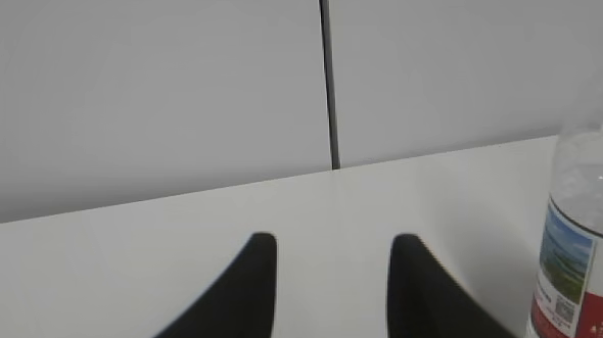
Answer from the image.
The bottle: still ahead of the fingertips after they advance 0.07m in the direction they face?
Answer: Yes.
Using the camera on the wrist, should the hand be nudged up or down to point right at the bottle?
Answer: Down.
Test item: indicate whether the bottle is located left or right of the gripper.
Answer: Right.
